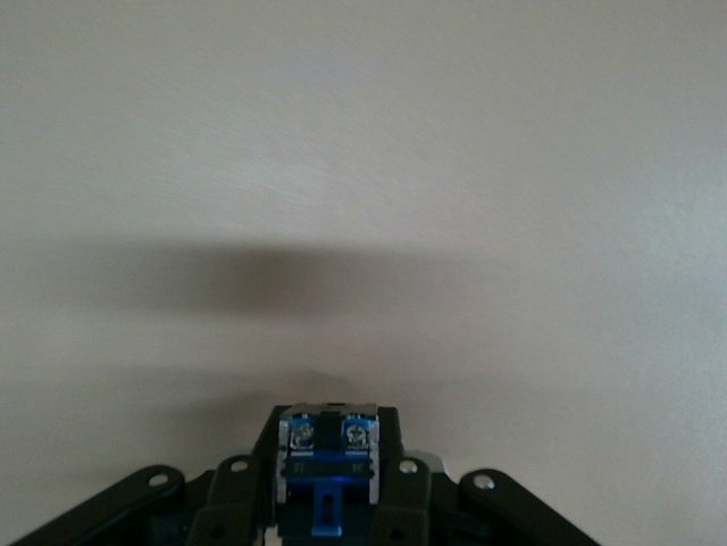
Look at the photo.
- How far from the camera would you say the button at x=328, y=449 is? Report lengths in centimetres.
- 13.5 centimeters
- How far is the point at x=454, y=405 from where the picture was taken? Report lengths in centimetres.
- 21.1 centimeters
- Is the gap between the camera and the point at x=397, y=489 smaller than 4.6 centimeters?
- no
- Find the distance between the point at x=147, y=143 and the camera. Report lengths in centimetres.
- 17.8 centimeters
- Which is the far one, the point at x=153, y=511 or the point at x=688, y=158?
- the point at x=688, y=158
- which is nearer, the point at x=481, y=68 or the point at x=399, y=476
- the point at x=399, y=476
